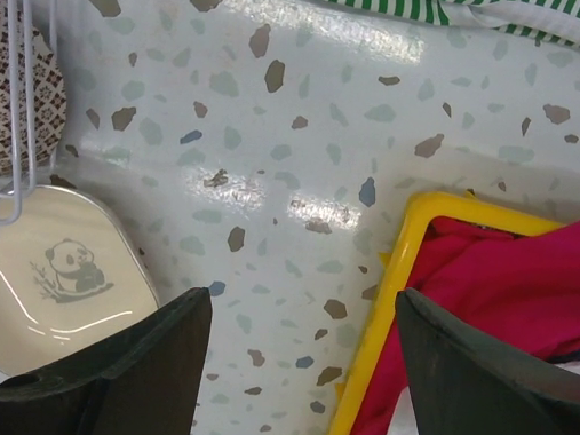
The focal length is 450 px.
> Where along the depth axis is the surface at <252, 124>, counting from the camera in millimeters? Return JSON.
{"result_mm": 310}
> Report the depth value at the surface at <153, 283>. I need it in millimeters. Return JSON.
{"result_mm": 352}
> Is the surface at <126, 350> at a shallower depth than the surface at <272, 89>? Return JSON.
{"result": true}
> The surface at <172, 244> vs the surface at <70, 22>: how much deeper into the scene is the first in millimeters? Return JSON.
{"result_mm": 52}
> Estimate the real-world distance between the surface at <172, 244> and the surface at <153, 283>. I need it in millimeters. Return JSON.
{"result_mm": 38}
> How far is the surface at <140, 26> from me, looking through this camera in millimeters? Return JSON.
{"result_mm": 289}
